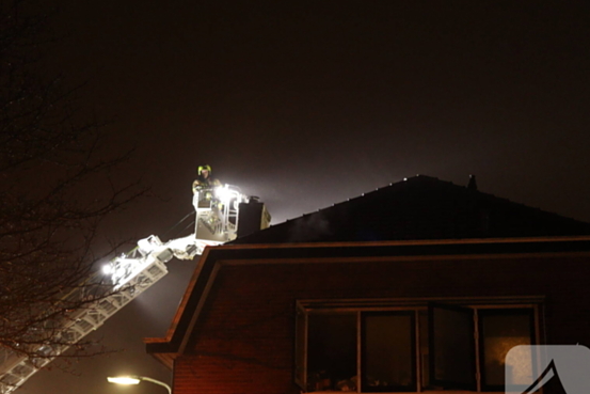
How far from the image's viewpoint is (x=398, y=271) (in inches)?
550

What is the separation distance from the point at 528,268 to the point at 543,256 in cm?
33

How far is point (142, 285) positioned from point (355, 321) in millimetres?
15706

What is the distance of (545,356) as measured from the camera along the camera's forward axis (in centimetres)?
1295

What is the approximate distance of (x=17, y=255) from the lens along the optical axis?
1040cm

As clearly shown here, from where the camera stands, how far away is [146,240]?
28.1 meters

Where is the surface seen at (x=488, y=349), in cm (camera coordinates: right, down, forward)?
(330, 261, 1330)

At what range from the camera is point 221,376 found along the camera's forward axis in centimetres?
1373

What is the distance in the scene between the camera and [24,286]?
34.2ft

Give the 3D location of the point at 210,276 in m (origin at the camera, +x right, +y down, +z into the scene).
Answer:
(-1.54, 1.44, 14.27)

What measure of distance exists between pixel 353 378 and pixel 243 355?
199 cm

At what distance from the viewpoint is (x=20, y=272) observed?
1064 centimetres

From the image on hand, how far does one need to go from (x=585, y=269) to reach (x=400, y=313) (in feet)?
10.7

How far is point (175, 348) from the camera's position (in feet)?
44.5

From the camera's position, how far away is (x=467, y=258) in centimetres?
1379

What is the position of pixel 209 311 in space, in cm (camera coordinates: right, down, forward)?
(-155, 208, 1421)

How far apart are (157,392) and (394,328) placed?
1681 inches

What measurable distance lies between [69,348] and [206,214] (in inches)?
252
